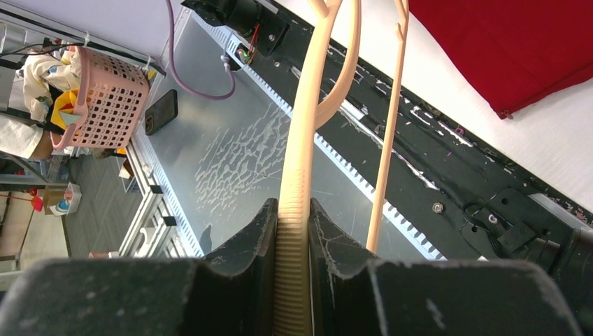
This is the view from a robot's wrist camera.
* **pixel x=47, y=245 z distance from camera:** 422.4 cm
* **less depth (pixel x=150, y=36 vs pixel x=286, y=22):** Pixel x=286, y=22
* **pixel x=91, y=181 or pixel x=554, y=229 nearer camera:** Pixel x=554, y=229
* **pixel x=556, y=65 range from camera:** 27.2 cm
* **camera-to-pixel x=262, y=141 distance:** 53.8 cm
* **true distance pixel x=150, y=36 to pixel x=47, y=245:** 485.2 cm
